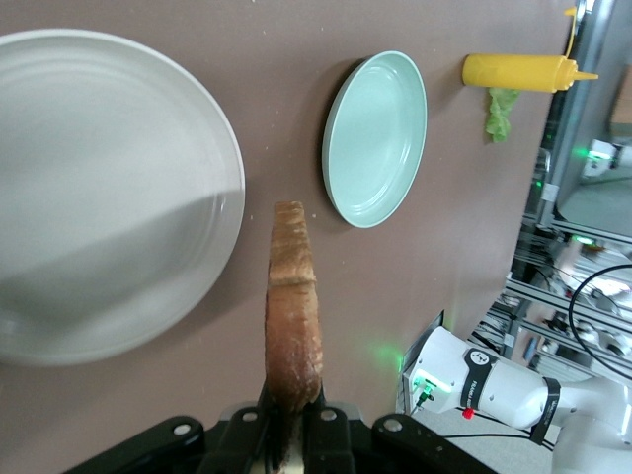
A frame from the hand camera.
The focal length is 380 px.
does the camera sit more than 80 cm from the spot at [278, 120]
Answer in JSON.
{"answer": false}
